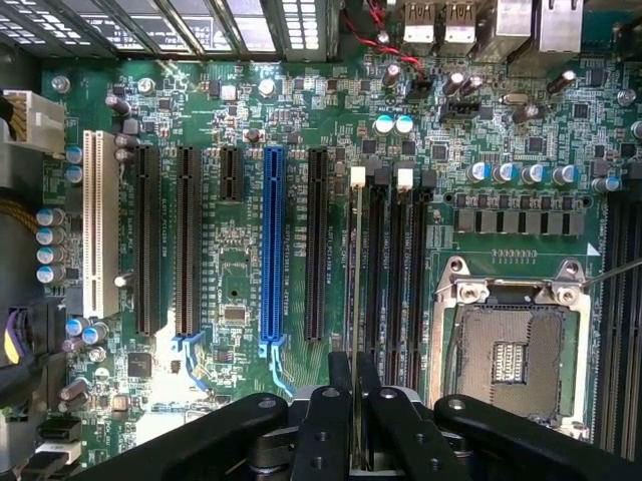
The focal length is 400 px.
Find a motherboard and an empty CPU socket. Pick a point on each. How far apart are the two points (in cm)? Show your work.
Motherboard: at (240, 302), depth ≈ 19.4 cm
Empty CPU socket: at (513, 352), depth ≈ 19.1 cm
Difference across the image ≈ 13.5 cm
Depth difference = 19.4 − 19.1 = 0.3 cm
Distance = √(difference across the image² + depth difference²) = √(13.5² + 0.3²) = 13.5 cm
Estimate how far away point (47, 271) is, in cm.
18.6
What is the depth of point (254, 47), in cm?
17.8
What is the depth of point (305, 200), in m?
0.191
